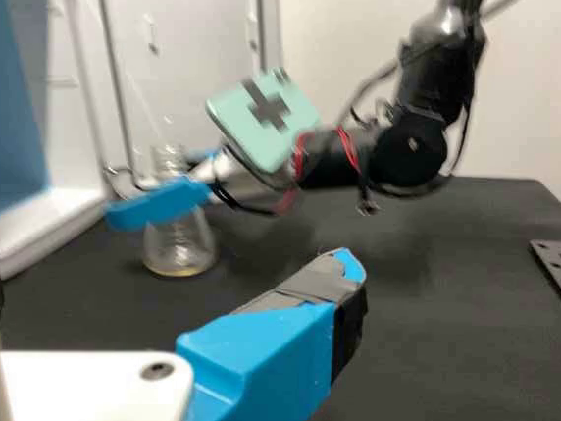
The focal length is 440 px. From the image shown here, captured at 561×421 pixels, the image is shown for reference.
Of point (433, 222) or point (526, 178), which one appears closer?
point (433, 222)

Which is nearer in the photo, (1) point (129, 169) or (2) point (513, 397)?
(2) point (513, 397)

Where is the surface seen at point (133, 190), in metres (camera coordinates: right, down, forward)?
(-0.224, -0.030, 0.674)

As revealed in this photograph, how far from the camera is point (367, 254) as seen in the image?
52.4 centimetres

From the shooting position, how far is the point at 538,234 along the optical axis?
573mm

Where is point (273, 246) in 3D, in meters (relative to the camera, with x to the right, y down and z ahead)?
(-0.009, 0.046, 0.550)

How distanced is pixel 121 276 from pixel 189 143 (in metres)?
0.26

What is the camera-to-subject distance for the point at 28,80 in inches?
24.05

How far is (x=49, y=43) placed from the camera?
1.947ft

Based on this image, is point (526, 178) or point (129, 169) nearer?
point (129, 169)

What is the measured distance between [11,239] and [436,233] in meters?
0.52

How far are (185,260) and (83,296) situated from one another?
0.352 feet

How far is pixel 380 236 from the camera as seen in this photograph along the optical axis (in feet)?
1.87

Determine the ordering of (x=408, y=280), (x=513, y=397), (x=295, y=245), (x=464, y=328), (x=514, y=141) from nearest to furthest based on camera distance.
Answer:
(x=513, y=397) → (x=464, y=328) → (x=408, y=280) → (x=295, y=245) → (x=514, y=141)

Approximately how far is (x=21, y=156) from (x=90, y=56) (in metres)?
0.17

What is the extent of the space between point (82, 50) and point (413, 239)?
0.50 meters

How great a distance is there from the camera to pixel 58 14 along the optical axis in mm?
581

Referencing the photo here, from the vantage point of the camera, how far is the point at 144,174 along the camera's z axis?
0.68 m

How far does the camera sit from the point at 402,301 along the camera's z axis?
0.43 m

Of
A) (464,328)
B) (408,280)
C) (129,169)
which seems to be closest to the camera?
(464,328)

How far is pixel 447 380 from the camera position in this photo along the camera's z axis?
332 millimetres

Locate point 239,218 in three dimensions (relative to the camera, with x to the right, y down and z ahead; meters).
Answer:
(-0.060, 0.012, 0.642)

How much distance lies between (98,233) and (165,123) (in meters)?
0.19
